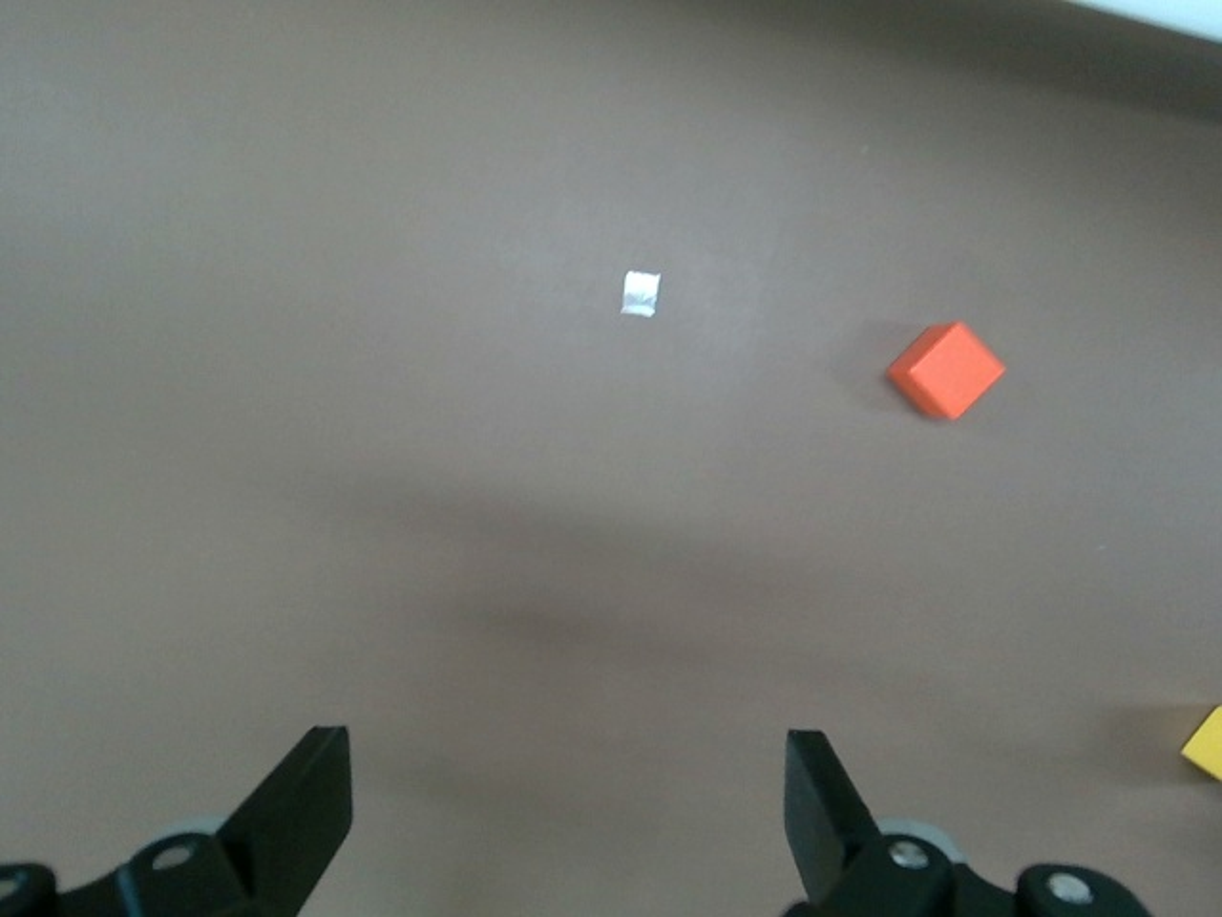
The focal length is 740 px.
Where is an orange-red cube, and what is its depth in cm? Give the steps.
Location: (948, 367)
Edges: (913, 403), (977, 338)
Size in the image = sqrt((977 - 913)**2 + (403 - 338)**2) = 91 px
Actual size ~ 6.2 cm
Distance = focal length * actual size / size in the image = 740 * 6.2 / 91 = 50.4 cm
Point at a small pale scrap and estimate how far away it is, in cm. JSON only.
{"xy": [638, 285], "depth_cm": 55.5}
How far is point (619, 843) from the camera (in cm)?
61.6
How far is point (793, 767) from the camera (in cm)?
14.4
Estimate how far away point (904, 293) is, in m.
0.553
